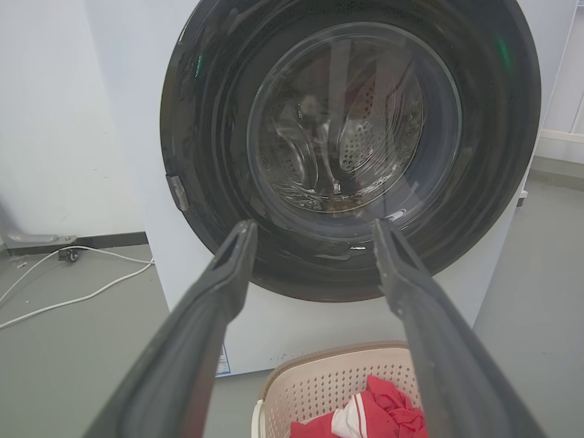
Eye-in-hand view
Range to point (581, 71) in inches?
55.5
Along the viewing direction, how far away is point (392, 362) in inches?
21.4
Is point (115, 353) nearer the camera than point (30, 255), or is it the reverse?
point (115, 353)
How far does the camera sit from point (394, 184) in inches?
19.6
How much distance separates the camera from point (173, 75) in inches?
13.2
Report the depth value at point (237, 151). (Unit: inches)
15.8
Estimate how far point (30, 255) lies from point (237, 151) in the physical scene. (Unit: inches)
47.1
